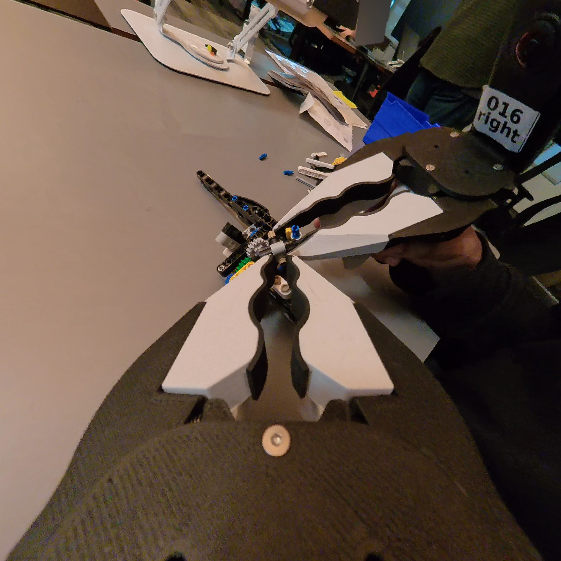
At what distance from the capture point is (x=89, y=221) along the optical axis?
0.17 metres

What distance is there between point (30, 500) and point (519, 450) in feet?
1.03

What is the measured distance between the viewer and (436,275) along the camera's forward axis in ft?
0.79

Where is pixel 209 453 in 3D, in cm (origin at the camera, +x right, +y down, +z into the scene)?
(-1.5, 3.5, 4.8)

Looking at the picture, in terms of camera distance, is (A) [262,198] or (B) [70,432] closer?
(B) [70,432]

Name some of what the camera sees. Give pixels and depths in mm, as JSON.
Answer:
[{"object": "pale grey gear", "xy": [255, 244], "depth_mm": 159}, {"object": "table", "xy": [91, 182], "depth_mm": 191}, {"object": "white board", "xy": [196, 63], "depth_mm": 392}, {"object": "small grey connector", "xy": [278, 247], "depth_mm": 141}]

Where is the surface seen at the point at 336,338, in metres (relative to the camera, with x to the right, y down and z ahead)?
(0.019, 0.020, 0.080)

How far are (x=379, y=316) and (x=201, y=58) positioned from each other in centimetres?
50.6

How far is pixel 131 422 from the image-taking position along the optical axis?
0.186ft

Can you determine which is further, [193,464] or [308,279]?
[308,279]

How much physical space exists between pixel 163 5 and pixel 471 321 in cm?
60.6

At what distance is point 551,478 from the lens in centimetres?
16.8

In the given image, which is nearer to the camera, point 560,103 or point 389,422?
point 389,422

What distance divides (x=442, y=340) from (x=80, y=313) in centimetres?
35.7

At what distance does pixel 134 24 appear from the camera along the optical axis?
36.8 centimetres

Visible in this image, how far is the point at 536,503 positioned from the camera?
0.551ft

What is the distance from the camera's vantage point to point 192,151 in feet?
0.89

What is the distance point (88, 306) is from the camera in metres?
0.14
